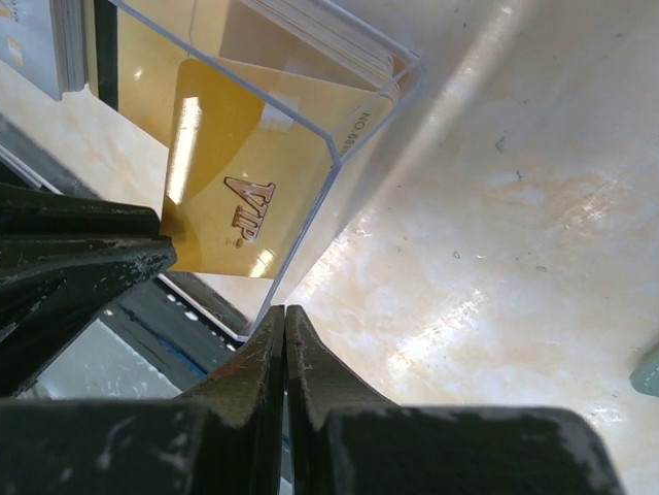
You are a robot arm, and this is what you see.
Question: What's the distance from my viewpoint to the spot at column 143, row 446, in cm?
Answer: 3.0 centimeters

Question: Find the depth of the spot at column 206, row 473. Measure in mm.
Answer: 35 millimeters

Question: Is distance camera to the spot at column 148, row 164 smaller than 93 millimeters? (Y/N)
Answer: N

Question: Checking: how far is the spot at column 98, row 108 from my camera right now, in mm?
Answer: 226 millimeters

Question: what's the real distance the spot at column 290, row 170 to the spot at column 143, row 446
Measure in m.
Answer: 0.096 meters

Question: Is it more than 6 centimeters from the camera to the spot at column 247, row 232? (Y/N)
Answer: Y

